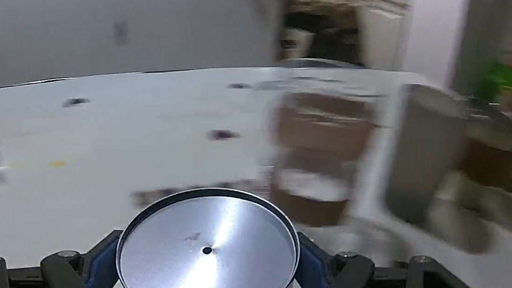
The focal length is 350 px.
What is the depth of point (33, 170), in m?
0.321
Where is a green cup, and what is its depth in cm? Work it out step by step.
Pixel: (207, 271)
Edge pixels: (115, 260), (299, 260)
Size in the image = 299 - 115 = 184 px
Real size ≈ 6.7 cm
Depth = focal length × real size / size in the image = 350 × 6.7 / 184 = 12.7 cm
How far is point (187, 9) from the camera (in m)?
1.109
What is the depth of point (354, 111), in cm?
20.0
